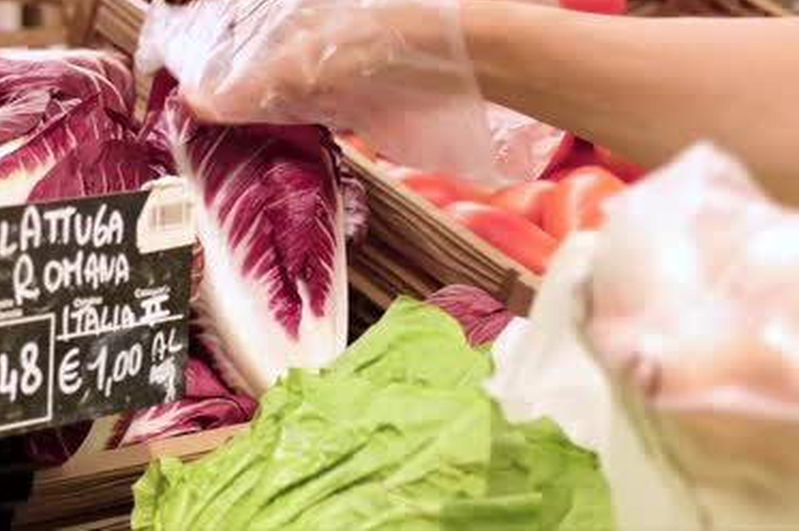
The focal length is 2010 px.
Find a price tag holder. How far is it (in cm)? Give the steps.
Position in the image: (84, 307)
Opposite edges: (3, 435), (163, 185)
Size in the image = √((163 - 3)² + (435 - 185)²) = 297 px
Real size ≈ 14.7 cm
Depth = focal length · real size / size in the image = 2010 · 14.7 / 297 = 99.5 cm
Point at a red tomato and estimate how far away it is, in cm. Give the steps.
Position in the image: (508, 234)
Opposite edges: (453, 204), (551, 258)
Size in the image = √((551 - 453)² + (258 - 204)²) = 112 px
Real size ≈ 7.5 cm
Depth = focal length · real size / size in the image = 2010 · 7.5 / 112 = 134.6 cm
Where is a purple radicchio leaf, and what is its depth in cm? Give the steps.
Position in the image: (262, 240)
Opposite edges: (163, 80), (296, 367)
Size in the image = √((296 - 163)² + (367 - 80)²) = 316 px
Real size ≈ 18.3 cm
Depth = focal length · real size / size in the image = 2010 · 18.3 / 316 = 116.4 cm
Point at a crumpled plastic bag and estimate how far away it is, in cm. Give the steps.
Position in the image: (360, 54)
Opposite edges: (142, 50), (549, 3)
Size in the image = √((549 - 142)² + (50 - 3)²) = 410 px
Real size ≈ 23.4 cm
Depth = focal length · real size / size in the image = 2010 · 23.4 / 410 = 114.7 cm
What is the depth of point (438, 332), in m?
1.055
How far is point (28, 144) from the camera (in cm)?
111.7
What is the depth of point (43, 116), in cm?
114.0
